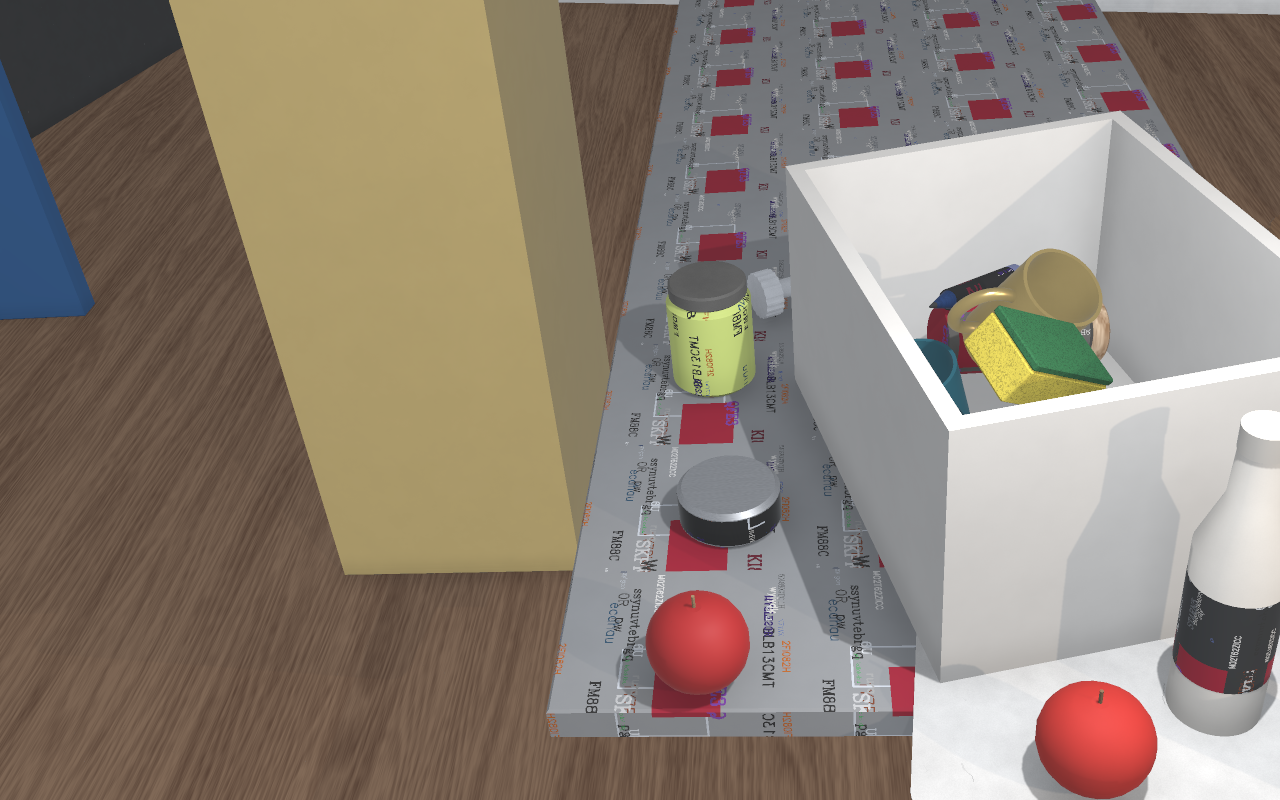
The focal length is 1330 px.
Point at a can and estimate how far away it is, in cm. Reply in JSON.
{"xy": [729, 501], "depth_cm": 107.1}
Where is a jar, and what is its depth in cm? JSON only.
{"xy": [710, 328], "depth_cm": 120.5}
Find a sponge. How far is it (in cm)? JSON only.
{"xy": [1034, 357], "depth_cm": 87.8}
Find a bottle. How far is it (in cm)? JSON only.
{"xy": [1232, 593], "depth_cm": 80.7}
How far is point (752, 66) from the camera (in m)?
1.935
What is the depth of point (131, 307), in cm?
326.5
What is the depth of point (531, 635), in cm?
218.5
